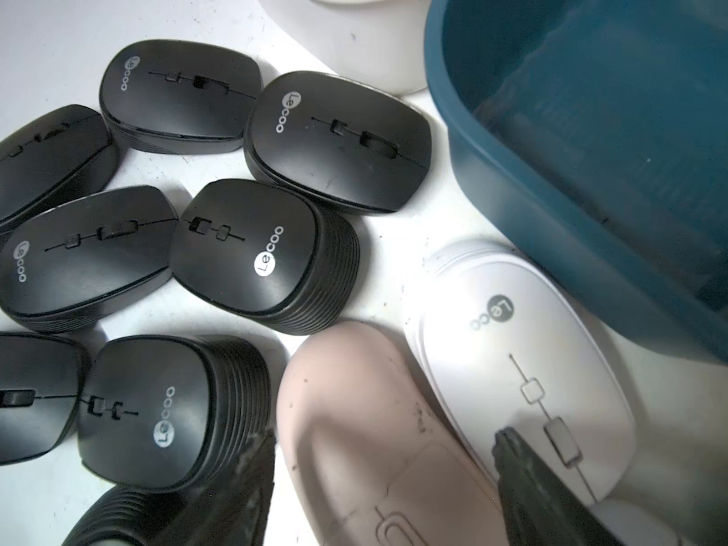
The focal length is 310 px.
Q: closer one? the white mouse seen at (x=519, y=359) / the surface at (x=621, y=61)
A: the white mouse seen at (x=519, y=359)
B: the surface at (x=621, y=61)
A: A
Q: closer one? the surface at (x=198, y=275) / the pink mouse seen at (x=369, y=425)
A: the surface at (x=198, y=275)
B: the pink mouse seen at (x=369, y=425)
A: B
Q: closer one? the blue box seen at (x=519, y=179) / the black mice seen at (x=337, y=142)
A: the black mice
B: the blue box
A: B
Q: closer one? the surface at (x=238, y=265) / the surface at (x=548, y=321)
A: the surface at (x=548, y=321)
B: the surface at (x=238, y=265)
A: A
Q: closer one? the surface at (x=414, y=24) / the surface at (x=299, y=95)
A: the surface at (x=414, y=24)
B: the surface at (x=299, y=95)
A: A
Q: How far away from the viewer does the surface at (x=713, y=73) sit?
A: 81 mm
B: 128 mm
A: B
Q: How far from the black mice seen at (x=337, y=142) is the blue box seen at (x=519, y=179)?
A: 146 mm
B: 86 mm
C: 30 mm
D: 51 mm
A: B
